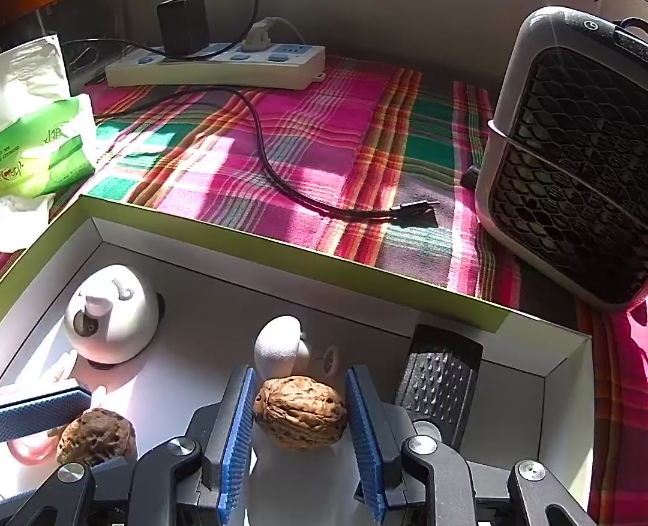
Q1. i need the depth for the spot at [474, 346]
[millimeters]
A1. 124

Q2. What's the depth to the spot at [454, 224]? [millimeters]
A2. 201

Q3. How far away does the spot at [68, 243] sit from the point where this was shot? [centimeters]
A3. 15.6

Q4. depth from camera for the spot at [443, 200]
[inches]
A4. 8.3

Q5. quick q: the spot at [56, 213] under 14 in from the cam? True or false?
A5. true

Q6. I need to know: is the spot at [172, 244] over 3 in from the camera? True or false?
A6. true

